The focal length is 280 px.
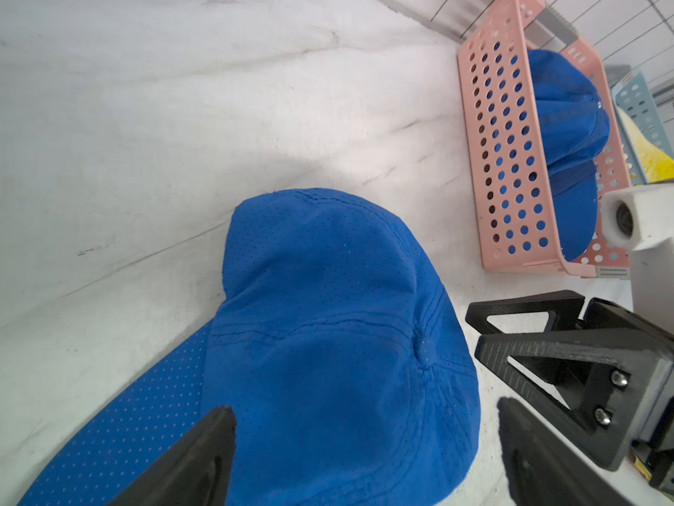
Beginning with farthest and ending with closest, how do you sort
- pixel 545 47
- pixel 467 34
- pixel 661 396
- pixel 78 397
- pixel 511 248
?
pixel 467 34 → pixel 545 47 → pixel 511 248 → pixel 78 397 → pixel 661 396

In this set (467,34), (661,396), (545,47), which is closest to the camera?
(661,396)

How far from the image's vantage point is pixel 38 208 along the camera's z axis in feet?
0.499

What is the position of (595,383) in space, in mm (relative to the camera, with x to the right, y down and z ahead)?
(136, 64, 140)

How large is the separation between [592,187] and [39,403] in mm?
519

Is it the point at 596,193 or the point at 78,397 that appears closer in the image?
the point at 78,397

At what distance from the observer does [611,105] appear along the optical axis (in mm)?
351

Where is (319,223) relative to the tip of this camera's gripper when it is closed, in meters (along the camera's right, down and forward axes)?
(-0.014, -0.065, 0.053)

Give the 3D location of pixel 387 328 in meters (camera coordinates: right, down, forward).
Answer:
(0.023, 0.032, 0.126)

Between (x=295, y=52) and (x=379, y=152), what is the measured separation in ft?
0.341

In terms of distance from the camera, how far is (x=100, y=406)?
0.150m

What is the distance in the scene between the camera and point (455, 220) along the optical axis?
0.297 m

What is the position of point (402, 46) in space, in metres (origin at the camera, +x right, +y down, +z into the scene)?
(0.072, -0.208, 0.303)

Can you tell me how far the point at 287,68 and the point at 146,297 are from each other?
18.8cm

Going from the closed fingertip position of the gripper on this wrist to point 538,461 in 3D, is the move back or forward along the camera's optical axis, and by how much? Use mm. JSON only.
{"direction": "back", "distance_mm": 27}

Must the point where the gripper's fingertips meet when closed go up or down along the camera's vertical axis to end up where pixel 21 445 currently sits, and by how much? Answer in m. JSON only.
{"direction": "down", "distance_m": 0.030}

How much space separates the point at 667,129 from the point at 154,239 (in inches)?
32.94

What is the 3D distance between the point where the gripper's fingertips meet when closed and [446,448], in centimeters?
6.7

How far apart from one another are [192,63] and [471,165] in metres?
0.284

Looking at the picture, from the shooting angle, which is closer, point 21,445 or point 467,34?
point 21,445

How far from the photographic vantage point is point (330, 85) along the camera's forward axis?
0.250 meters

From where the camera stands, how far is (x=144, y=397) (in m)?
0.155

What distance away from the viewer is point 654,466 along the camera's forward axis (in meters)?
0.114

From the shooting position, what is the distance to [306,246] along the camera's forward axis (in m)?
0.149

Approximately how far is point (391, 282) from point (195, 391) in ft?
0.398

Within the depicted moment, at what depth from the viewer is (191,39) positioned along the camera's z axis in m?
0.201

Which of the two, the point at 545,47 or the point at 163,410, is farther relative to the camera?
the point at 545,47
